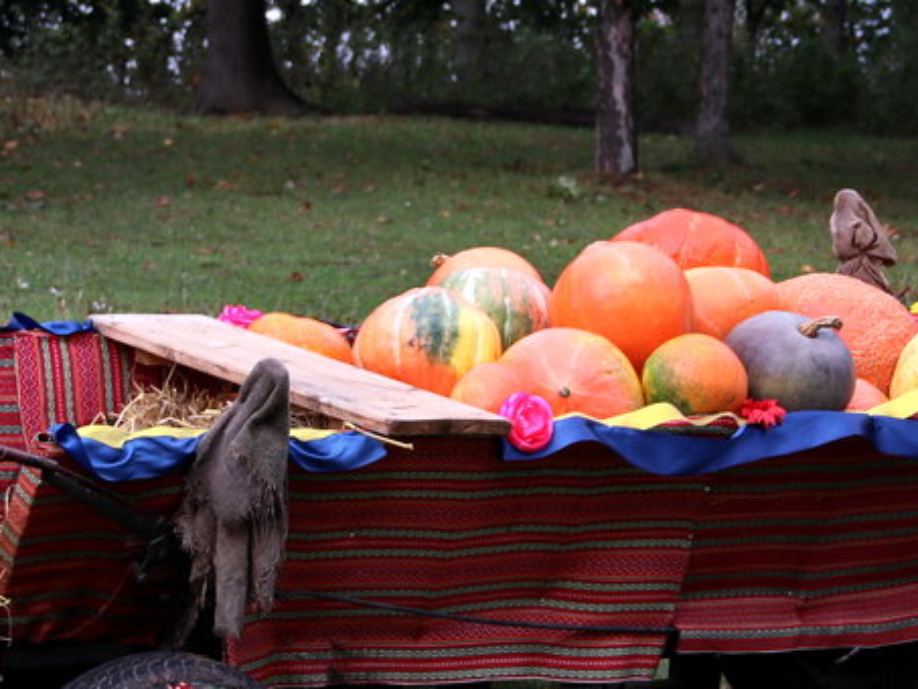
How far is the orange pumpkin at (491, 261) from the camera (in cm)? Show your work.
Opposite edges: (427, 279), (541, 277)
Real span ≈ 32.1 cm
Apparent span = √((541 - 427)² + (279 - 277)²) = 114 px
Focal length ≈ 2230 px
Distance = focal length × real span / apparent span = 2230 × 32.1 / 114 = 627.9 cm
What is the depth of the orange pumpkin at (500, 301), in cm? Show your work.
Opposite edges: (468, 267), (539, 330)
Real span ≈ 25.3 cm
Apparent span = √((539 - 468)² + (330 - 267)²) = 95 px
Distance = focal length × real span / apparent span = 2230 × 25.3 / 95 = 593.9 cm
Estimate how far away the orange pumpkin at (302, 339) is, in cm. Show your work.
Opposite edges: (249, 323), (355, 356)
Real span ≈ 30.1 cm
Apparent span = √((355 - 249)² + (356 - 323)²) = 111 px
Distance = focal length × real span / apparent span = 2230 × 30.1 / 111 = 604.7 cm
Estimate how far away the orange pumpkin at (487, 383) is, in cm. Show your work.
Opposite edges: (464, 404), (516, 367)
Real span ≈ 15.5 cm
Apparent span = √((516 - 464)² + (404 - 367)²) = 64 px
Distance = focal length × real span / apparent span = 2230 × 15.5 / 64 = 540.1 cm
